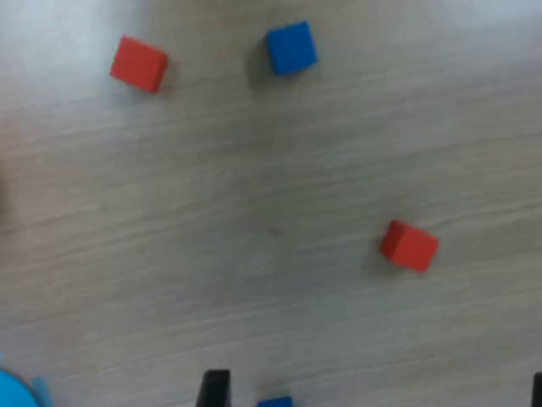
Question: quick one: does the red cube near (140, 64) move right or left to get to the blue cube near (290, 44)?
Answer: right

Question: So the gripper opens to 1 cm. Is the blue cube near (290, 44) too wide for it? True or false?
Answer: True.

